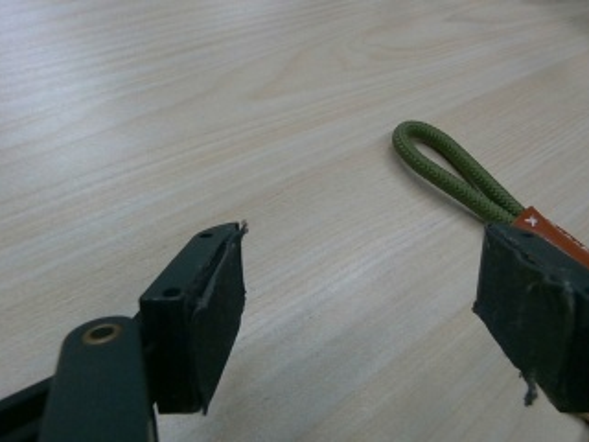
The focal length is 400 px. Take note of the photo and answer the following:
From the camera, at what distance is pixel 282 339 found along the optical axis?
0.126 metres

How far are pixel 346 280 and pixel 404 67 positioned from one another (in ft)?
0.474

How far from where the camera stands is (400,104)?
203mm

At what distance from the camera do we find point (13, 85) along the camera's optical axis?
0.186m

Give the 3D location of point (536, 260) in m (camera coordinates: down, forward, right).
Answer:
(0.008, 0.075, 0.048)

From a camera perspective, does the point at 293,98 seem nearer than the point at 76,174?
No

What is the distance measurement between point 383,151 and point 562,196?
0.279ft

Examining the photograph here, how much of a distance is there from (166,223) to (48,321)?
4.6 cm

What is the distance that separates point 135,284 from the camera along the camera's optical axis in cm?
13.4

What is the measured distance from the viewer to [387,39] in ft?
0.788

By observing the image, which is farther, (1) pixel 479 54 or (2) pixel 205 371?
(1) pixel 479 54

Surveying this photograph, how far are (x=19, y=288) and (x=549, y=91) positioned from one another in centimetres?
27.1

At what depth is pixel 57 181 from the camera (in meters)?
0.156

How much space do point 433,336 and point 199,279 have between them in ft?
0.291

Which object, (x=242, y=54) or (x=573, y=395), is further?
(x=242, y=54)

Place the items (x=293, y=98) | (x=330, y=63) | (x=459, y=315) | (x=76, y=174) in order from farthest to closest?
(x=330, y=63)
(x=293, y=98)
(x=76, y=174)
(x=459, y=315)

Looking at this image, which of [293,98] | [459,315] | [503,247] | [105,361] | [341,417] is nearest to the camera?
[105,361]

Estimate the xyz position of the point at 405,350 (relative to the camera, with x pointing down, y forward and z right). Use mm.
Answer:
(42, 126, 36)

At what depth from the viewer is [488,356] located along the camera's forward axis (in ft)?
0.415

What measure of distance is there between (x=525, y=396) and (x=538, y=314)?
2.53 inches

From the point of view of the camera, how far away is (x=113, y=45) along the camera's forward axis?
21.1 centimetres

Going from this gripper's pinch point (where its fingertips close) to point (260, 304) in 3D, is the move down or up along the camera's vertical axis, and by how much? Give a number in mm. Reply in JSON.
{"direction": "down", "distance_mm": 20}

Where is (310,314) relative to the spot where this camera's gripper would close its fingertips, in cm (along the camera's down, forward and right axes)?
(2.3, 1.9, -1.4)

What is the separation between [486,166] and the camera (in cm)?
18.1

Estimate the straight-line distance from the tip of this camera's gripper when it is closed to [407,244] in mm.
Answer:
45

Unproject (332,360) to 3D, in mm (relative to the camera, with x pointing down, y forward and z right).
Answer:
(43, 123, 12)

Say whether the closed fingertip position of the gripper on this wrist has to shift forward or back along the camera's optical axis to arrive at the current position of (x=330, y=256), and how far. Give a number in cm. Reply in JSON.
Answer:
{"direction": "forward", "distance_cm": 3.3}
